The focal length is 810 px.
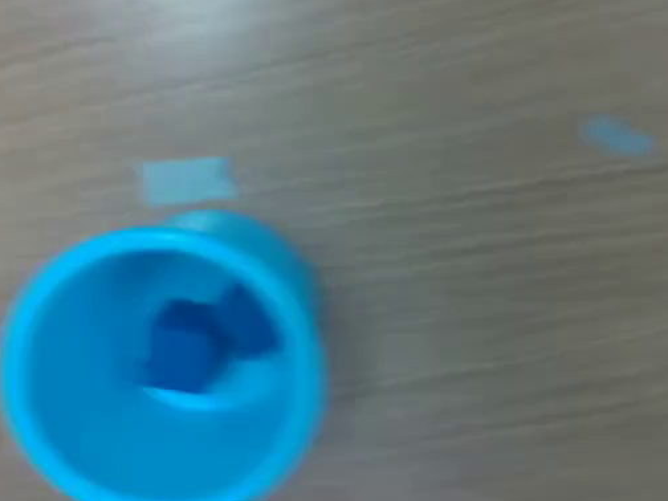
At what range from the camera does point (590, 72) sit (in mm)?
290

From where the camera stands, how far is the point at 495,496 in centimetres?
33.8

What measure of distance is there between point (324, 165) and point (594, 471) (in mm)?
166

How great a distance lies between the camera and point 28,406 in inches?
10.37

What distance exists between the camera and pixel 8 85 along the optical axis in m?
0.305

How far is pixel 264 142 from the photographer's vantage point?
12.00 inches

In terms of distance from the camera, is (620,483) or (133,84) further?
(620,483)

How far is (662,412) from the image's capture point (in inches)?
12.72

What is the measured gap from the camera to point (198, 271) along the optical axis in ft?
1.031

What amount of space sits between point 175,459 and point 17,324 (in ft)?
0.256

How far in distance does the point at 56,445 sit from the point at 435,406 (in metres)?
0.145

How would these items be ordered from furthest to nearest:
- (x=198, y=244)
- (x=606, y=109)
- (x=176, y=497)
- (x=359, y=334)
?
(x=359, y=334), (x=606, y=109), (x=176, y=497), (x=198, y=244)

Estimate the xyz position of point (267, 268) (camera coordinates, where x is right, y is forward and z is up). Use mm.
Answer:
(-20, 242, -5)

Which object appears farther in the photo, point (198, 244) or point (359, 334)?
point (359, 334)

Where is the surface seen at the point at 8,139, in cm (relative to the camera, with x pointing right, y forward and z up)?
(-12.4, 31.1, 4.2)

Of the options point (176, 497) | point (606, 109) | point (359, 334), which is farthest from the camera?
point (359, 334)

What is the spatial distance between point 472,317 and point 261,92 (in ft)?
0.390

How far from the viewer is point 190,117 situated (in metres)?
0.304

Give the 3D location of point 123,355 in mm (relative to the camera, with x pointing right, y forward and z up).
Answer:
(-82, 318, -41)

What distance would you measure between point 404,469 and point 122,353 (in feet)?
0.408

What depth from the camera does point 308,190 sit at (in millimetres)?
308

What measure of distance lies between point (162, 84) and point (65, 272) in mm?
90
